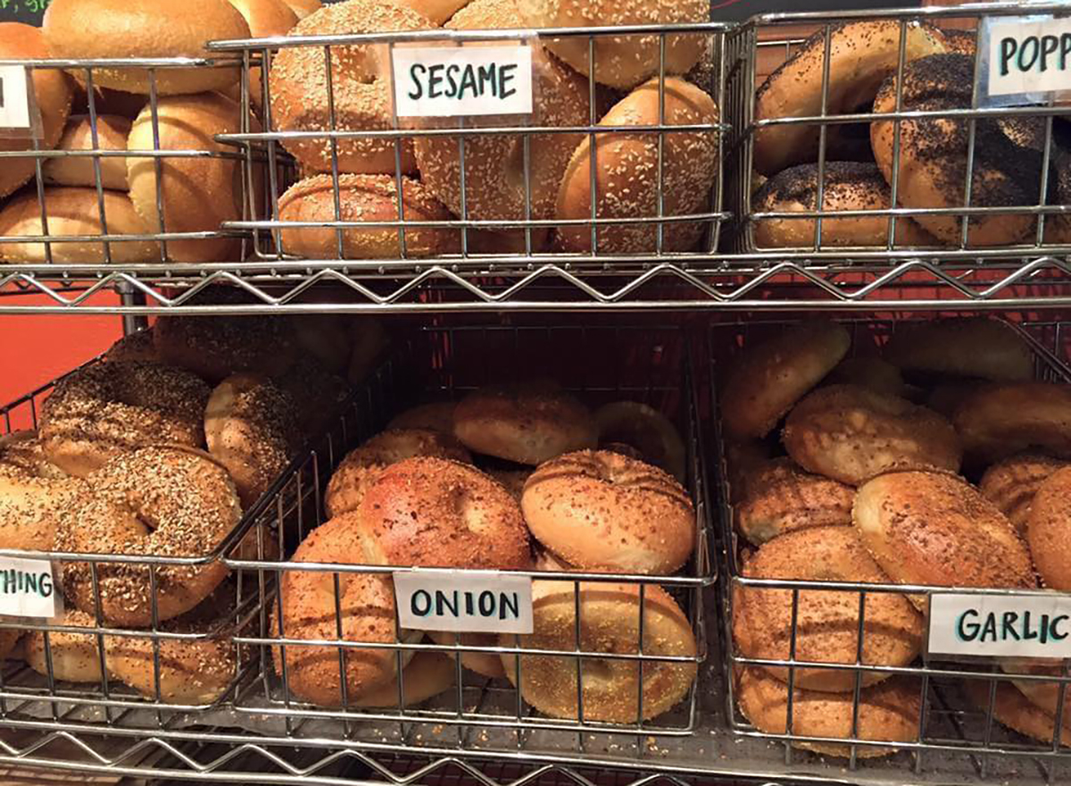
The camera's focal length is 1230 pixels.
Question: Determine the physical width of the stack of bagels at (498,527). I need it in metres.
Answer: approx. 0.261 m

Question: I need the width of the bagel at (326,623). I need it in metres.
Answer: approx. 0.116 m

Question: Estimate how far from the lens the stack of bagels at (498,527) is. I need it in metres.
Answer: approx. 0.779 m

Question: Guess the length of the label card holder at (464,600). I need it in metres.
Answer: approx. 0.080 m

Question: What would a ruler say the white paper label at (462,80) is, lengthwise? I need it in metres.
Answer: approx. 0.075 m

